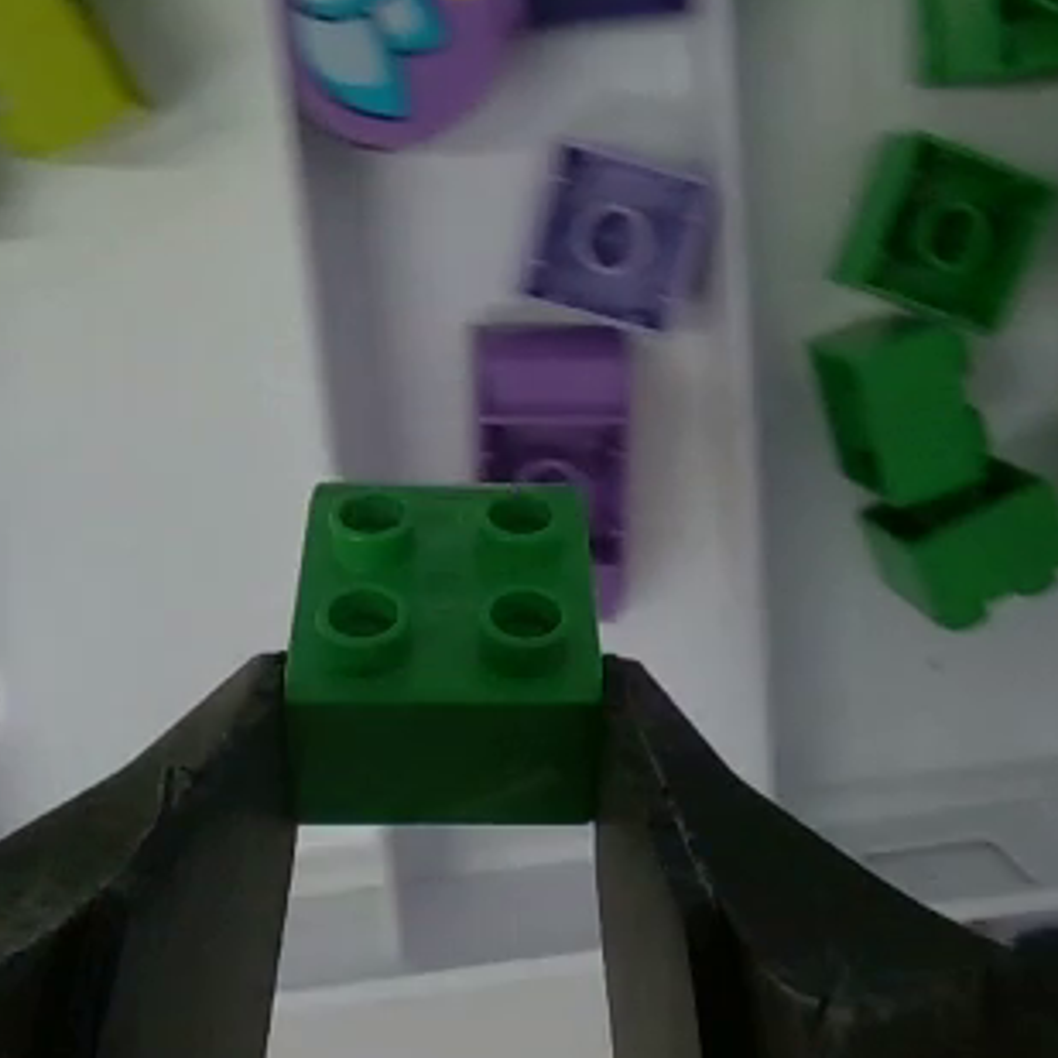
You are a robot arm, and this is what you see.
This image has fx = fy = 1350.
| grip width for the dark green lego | 0.033 m |
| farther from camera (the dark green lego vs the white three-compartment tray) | the white three-compartment tray |
